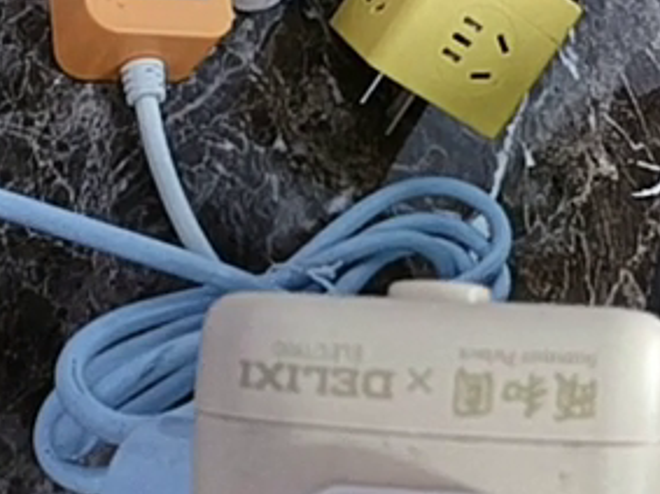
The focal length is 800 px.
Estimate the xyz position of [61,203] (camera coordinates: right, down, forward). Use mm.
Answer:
(-78, -12, 225)

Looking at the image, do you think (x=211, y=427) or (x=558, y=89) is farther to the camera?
(x=558, y=89)

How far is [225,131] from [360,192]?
0.057m

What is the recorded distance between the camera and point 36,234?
21.8cm

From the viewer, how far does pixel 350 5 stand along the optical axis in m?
0.287

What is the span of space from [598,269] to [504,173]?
0.071 meters

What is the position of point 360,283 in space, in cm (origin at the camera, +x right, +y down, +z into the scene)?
(0.9, 1.1, 24.2)

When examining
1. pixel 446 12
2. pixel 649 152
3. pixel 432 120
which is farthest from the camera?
pixel 649 152

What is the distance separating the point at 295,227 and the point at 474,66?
82 mm

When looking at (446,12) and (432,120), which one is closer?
(446,12)

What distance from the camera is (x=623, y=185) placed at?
39.9cm

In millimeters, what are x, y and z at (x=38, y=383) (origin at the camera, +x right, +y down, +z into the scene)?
(-80, 37, 207)

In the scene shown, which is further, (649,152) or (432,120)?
(649,152)

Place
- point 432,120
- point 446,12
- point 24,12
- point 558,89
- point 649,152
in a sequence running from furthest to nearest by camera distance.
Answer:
point 649,152, point 558,89, point 432,120, point 446,12, point 24,12

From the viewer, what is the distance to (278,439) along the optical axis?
3.39 inches

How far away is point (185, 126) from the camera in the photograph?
257 millimetres

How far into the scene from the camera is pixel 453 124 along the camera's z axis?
0.332 metres

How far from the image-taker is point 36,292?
0.214 m

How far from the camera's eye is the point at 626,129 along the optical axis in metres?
0.416

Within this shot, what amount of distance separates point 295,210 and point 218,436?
0.189m

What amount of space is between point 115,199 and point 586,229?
0.229 m

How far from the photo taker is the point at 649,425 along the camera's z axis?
0.081 metres

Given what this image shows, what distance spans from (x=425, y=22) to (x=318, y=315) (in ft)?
0.611
